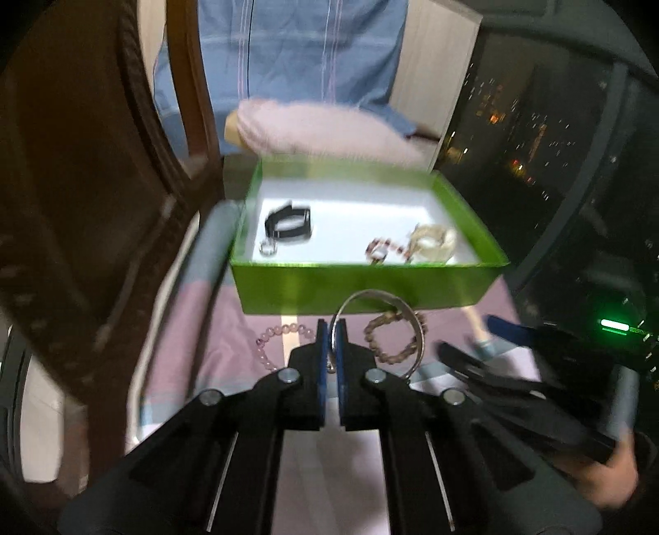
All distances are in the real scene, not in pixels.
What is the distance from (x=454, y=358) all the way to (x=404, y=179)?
11.33 inches

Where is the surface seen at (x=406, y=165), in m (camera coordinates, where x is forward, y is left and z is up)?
(0.403, -0.134, 0.167)

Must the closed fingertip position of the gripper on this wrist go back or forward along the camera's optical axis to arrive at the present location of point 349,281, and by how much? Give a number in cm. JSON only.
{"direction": "forward", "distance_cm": 8.2}

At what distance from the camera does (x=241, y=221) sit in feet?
0.73

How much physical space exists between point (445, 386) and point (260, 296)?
0.19m

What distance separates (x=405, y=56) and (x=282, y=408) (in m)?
1.19

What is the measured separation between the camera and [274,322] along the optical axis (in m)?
0.23

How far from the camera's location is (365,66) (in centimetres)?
76.8

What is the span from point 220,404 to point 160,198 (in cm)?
18.0

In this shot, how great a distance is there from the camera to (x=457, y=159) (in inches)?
41.49

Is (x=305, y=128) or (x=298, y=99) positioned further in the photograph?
(x=298, y=99)

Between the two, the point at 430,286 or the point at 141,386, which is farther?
the point at 430,286

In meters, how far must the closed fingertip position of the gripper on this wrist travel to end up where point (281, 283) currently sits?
0.09

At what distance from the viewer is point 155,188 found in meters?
0.16

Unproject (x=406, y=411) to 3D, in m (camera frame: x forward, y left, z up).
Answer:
(0.061, -0.022, -0.043)

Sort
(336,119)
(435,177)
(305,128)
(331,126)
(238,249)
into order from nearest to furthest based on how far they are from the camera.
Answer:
1. (238,249)
2. (435,177)
3. (305,128)
4. (331,126)
5. (336,119)

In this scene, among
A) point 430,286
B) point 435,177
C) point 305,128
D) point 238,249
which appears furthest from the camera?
point 305,128

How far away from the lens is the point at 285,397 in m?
0.07

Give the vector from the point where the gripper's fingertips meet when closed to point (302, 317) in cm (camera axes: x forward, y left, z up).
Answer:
(11.1, 2.6, -2.0)

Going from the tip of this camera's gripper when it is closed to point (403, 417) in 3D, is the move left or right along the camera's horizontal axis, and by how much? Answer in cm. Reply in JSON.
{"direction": "right", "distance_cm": 2.1}

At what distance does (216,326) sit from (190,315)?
0.04 metres

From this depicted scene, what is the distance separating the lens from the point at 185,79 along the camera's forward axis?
0.18 meters

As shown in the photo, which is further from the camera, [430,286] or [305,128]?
[305,128]

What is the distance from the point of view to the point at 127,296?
12.3 cm

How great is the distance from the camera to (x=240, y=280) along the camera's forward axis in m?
0.20

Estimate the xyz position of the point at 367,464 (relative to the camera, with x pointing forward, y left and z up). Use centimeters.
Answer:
(14.8, -3.0, -15.9)

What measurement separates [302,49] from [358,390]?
3.446 ft
